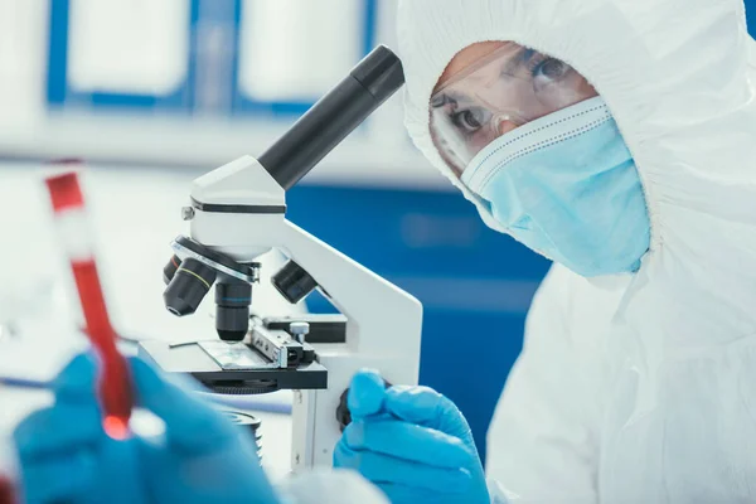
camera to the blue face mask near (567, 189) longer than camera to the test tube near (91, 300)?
Yep.

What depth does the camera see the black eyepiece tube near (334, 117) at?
39.2 in.

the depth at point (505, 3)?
39.3 in.

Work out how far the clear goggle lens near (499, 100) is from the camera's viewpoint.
40.7 in.

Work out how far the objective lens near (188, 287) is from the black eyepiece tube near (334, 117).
6.1 in.

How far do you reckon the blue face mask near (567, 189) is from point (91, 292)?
18.1 in.

